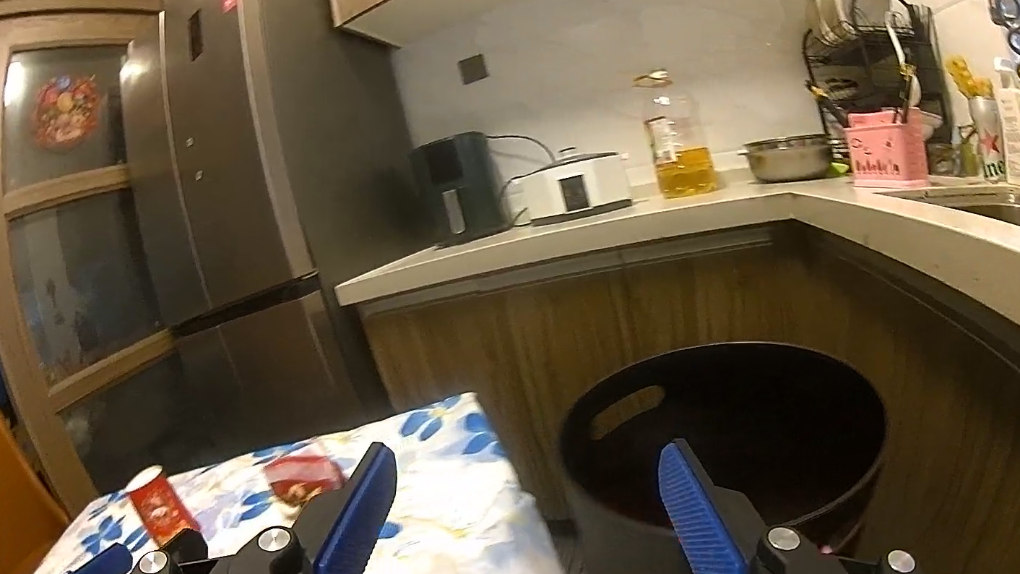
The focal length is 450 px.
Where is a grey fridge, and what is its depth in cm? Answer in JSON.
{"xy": [269, 144], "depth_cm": 78.5}
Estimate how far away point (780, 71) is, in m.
0.996
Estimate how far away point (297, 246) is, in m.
0.870
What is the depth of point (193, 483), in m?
0.475
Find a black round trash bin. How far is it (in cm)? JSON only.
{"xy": [787, 426], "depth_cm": 32.7}
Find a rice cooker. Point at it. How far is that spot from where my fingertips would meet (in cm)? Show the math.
Where the fingertips would meet: at (528, 462), depth: about 12.9 cm
Rice cooker: at (586, 184), depth: about 99.0 cm
Ahead = object depth - fingertip depth = 99.0 - 12.9 = 86.1 cm
Right of the fingertips: about 14.0 cm
Down from the fingertips: about -39.5 cm
Straight-line distance = sqrt(ahead^2 + right^2 + down^2) = sqrt(86.1^2 + 14.0^2 + (-39.5)^2) = 95.8 cm
